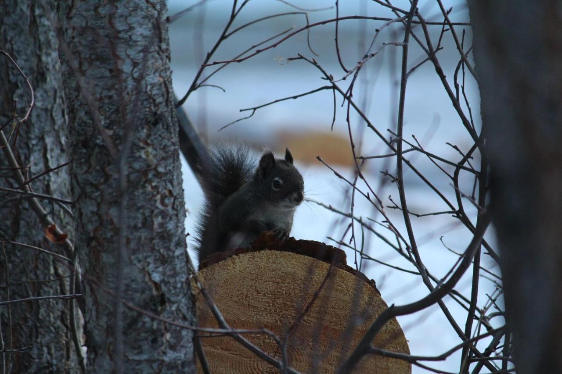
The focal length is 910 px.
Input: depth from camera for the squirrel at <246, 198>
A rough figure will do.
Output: Its depth is about 107 centimetres.
